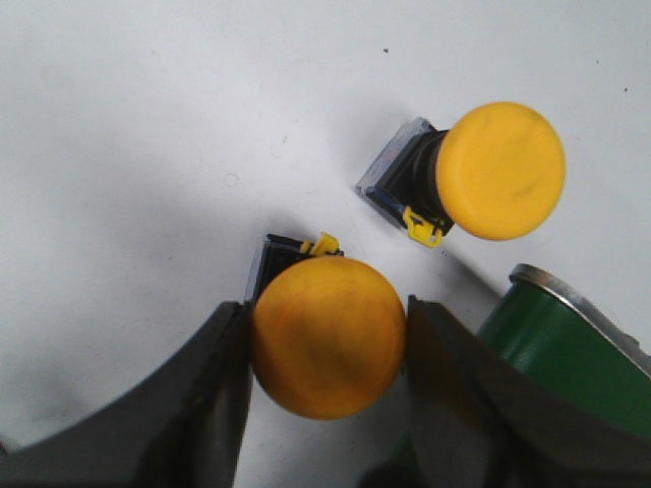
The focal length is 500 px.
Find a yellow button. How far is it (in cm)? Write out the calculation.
Pixel: (500, 163)
Edge pixels: (500, 102), (500, 239)
Size in pixels = 239 − 102 = 137 px
Physical size ≈ 3.8 cm
Distance from the camera = focal length × physical size ÷ size in pixels = 500 × 3.8 ÷ 137 = 13.9 cm
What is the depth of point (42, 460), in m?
0.060
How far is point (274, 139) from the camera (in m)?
0.194
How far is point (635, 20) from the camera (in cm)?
23.1
